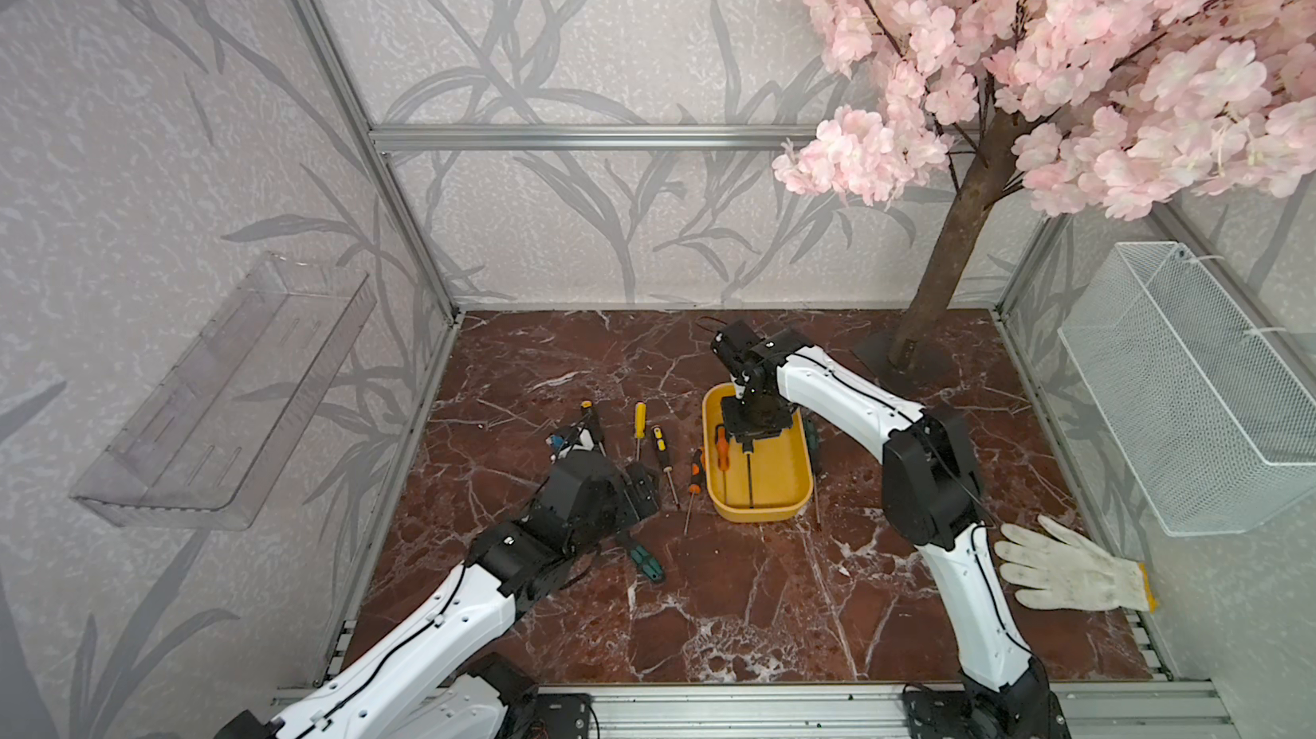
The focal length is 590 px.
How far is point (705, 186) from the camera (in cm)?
105.7
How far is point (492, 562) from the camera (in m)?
0.55
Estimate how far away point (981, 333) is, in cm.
120.1
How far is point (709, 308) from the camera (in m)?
1.24
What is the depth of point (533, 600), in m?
0.57
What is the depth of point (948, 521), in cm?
59.8
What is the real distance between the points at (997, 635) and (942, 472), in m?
0.19
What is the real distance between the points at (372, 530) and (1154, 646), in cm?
120.8
